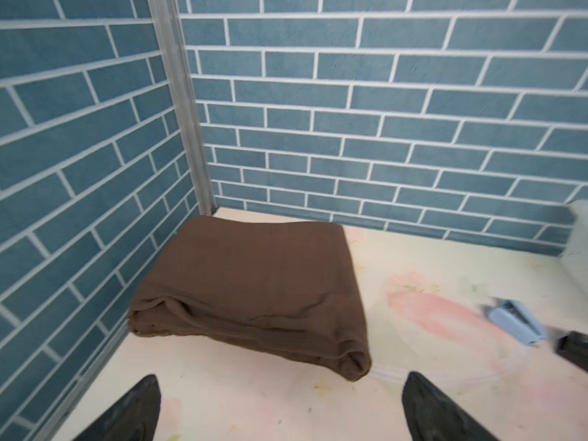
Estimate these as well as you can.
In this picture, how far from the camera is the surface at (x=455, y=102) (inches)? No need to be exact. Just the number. 17
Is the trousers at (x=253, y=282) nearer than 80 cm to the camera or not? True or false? true
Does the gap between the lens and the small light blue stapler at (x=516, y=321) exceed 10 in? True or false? true
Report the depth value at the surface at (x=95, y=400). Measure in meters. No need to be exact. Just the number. 0.28
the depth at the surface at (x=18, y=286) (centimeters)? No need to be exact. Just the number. 26
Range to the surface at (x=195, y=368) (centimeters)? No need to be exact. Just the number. 31
